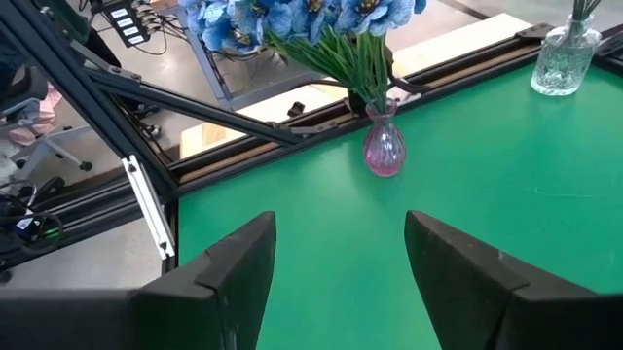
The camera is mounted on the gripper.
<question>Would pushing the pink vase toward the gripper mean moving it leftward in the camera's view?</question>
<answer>yes</answer>
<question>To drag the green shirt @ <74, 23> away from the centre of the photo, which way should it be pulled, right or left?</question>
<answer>left</answer>
